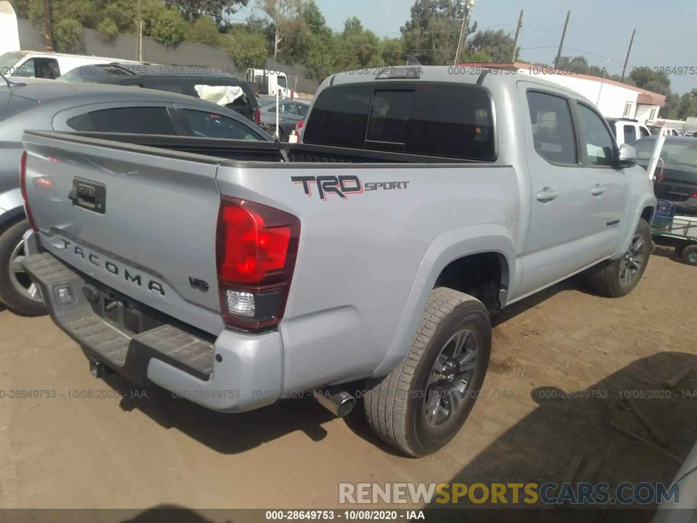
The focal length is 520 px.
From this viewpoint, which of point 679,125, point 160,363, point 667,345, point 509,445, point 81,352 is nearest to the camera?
point 160,363

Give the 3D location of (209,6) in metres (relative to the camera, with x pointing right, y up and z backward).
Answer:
(-12.21, 22.37, -46.03)

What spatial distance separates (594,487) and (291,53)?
4609 cm

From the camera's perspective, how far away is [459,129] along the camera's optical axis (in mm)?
3311

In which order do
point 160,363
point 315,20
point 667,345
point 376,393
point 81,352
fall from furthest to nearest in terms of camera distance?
point 315,20, point 667,345, point 81,352, point 376,393, point 160,363

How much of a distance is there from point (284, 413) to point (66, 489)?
3.84ft

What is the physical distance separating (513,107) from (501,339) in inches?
80.1

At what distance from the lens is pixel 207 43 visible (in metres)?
40.4

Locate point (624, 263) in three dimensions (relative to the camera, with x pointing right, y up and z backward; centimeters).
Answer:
(283, -2, -537)

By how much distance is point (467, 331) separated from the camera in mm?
2850

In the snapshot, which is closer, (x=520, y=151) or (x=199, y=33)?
(x=520, y=151)

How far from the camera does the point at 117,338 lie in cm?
253

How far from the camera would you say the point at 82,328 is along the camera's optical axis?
8.61 ft

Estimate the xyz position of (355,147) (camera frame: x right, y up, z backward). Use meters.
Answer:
(0.06, 0.85, -3.92)

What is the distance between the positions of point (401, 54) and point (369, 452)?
5216 centimetres

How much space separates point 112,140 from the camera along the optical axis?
10.5 feet

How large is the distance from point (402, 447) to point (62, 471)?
168cm

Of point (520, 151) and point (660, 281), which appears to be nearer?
point (520, 151)

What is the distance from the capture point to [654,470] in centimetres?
295

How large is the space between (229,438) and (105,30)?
35414 mm

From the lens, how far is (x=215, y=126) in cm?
490

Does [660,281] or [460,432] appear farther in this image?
[660,281]

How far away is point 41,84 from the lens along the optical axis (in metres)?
4.31
